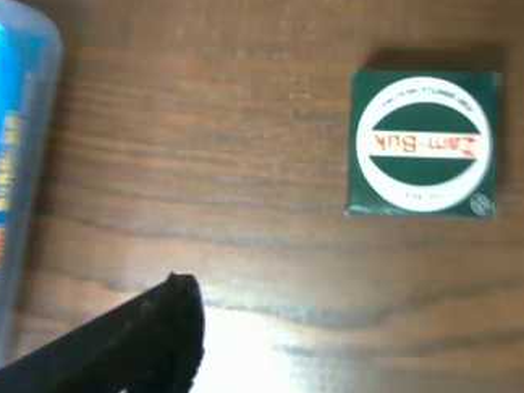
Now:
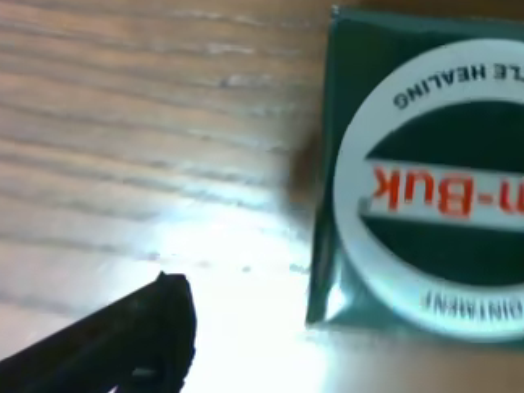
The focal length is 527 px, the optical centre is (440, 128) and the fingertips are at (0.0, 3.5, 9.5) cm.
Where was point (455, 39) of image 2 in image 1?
[404, 77]
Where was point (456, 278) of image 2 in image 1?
[412, 182]
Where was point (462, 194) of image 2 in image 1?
[412, 142]
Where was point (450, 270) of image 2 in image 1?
[408, 178]
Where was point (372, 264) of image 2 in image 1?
[374, 177]
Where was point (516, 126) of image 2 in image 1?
[432, 112]
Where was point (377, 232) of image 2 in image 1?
[376, 162]
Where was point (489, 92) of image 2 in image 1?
[419, 99]
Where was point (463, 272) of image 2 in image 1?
[414, 178]
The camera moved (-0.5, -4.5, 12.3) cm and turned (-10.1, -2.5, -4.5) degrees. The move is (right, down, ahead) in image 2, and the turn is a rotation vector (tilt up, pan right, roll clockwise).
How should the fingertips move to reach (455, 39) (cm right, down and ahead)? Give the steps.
Same point in image 1: (404, 77)
Lens distortion: small
Corrected for the turn = (404, 77) rotated by (10.1, 2.5, 4.5) degrees = (434, -21)
Parallax in y = -21 − 39 = -60 px
Pixels from centre = -21 − 128 = -149 px
Depth = (focal length × move down − pixels from centre × move ahead) ÷ parallax = (527 × (-4.5) − (-149) × 12.3) ÷ (-60) = (-2371.5 − (-1832.7)) ÷ (-60) = -538.8 ÷ (-60) = 9.0 cm
Right of the camera = (x − centre x) × depth ÷ focal length = (455 − 440) × 9.0 ÷ 527 = 0.3 cm
Down from the camera = (y − centre y) × depth ÷ focal length = (39 − 128) × 9.0 ÷ 527 = -1.5 cm
Offset = (right, down, depth) − fingertips = (0.3, -1.5, 9.0) − (0.0, 3.5, 9.5) = (0.3, -5.0, -0.5) cm
Would closing now pinch that exact spot? no
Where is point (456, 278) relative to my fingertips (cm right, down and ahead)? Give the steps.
Same point in image 1: (412, 182)
Lens distortion: small
Corrected for the turn = (412, 182) rotated by (10.1, 2.5, 4.5) degrees = (435, 87)
Parallax in y = 87 − 278 = -191 px
Pixels from centre = 87 − 128 = -41 px
Depth = (focal length × move down − pixels from centre × move ahead) ÷ parallax = (527 × (-4.5) − (-41) × 12.3) ÷ (-191) = (-2371.5 − (-504.3)) ÷ (-191) = -1867.2 ÷ (-191) = 9.8 cm
Right of the camera = (x − centre x) × depth ÷ focal length = (456 − 440) × 9.8 ÷ 527 = 0.3 cm
Down from the camera = (y − centre y) × depth ÷ focal length = (278 − 128) × 9.8 ÷ 527 = 2.8 cm
Offset = (right, down, depth) − fingertips = (0.3, 2.8, 9.8) − (0.0, 3.5, 9.5) = (0.3, -0.7, 0.3) cm
Would closing now pinch that exact spot? maybe
